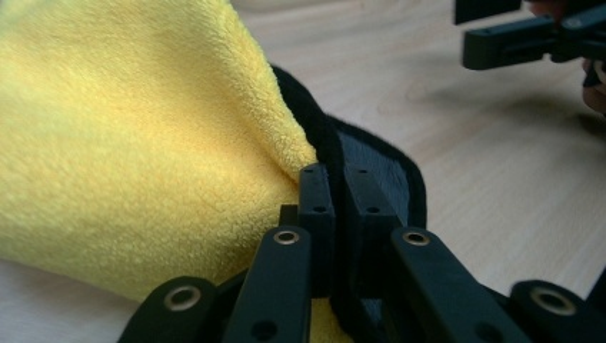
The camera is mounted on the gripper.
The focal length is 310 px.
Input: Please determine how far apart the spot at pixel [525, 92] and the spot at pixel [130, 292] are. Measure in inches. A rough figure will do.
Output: 13 in
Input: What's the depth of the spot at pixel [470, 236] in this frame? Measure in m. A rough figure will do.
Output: 0.16 m
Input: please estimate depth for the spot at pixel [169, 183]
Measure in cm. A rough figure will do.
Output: 10 cm
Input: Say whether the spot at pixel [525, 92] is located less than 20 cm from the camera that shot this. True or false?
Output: false
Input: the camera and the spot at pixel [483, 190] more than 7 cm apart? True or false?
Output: true
